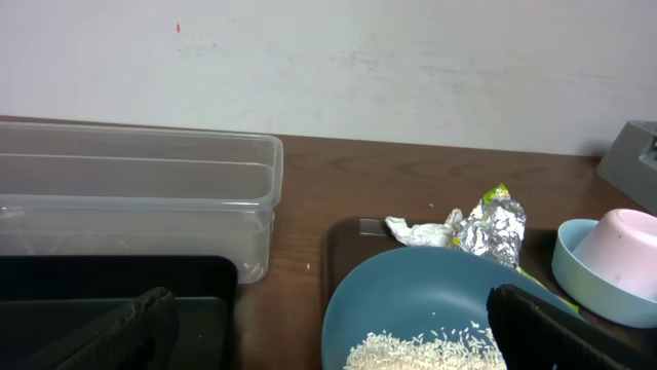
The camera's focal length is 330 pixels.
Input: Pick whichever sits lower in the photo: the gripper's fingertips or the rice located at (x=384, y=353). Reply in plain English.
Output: The rice located at (x=384, y=353) is lower in the photo.
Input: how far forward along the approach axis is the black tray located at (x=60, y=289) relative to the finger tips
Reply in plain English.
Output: The fingertips would draw even with the black tray located at (x=60, y=289) after a forward move of 133 mm.
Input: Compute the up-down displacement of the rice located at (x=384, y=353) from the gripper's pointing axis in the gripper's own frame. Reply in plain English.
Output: In the gripper frame, the vertical correction needed to align with the rice located at (x=384, y=353) is 154 mm down.
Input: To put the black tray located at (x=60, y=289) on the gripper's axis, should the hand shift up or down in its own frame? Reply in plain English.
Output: For pointing at the black tray located at (x=60, y=289), the required vertical shift in the gripper frame is down.
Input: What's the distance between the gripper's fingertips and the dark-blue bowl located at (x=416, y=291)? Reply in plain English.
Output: From the end effector fingertips to the dark-blue bowl it is 226 mm.
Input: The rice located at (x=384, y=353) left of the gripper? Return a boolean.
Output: false
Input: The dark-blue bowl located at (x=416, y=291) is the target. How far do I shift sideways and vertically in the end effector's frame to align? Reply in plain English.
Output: To center the dark-blue bowl located at (x=416, y=291) on the tool axis, the gripper moves 77 mm right and 144 mm down.
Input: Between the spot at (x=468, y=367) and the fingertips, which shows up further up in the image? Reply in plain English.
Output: In the image, the fingertips appear further up.
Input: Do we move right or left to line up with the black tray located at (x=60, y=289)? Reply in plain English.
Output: The black tray located at (x=60, y=289) is positioned to the gripper's left.
